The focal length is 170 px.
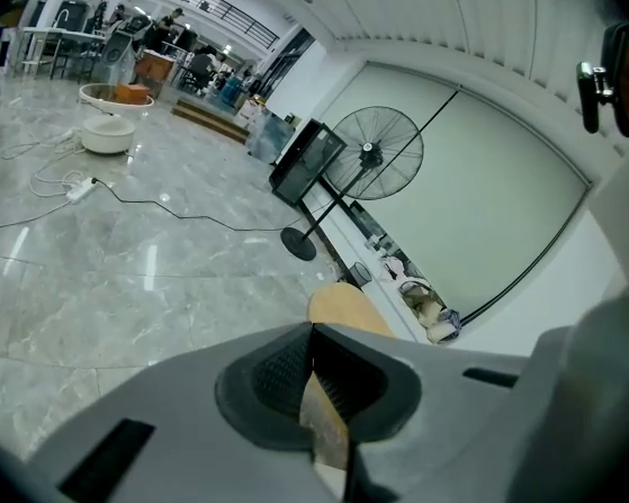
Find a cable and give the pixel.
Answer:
[171,213]

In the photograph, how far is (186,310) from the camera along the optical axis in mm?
631

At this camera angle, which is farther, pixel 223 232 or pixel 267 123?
pixel 267 123

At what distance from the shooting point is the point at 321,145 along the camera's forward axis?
172.9 cm

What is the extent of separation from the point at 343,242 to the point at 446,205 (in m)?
1.095

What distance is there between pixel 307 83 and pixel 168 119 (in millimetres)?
2541

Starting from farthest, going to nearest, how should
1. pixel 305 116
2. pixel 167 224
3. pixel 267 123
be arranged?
pixel 305 116, pixel 267 123, pixel 167 224

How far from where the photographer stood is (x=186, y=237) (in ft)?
2.757

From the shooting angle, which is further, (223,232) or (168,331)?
(223,232)

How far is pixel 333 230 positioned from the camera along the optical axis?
1.903 m

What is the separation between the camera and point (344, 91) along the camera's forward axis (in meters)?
2.095

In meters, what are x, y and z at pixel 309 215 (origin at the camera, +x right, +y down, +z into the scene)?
(-0.057, -0.467, 2.164)

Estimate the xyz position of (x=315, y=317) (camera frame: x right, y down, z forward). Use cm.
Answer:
(0.4, 21.6, 53.5)

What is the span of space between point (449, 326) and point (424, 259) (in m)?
0.650

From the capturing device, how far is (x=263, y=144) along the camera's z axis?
2.361 meters

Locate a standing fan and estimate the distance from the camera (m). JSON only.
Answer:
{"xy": [367, 154], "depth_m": 1.120}

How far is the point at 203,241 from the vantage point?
3.000 ft

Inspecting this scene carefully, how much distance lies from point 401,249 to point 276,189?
1586 mm

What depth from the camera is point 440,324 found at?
3.873ft
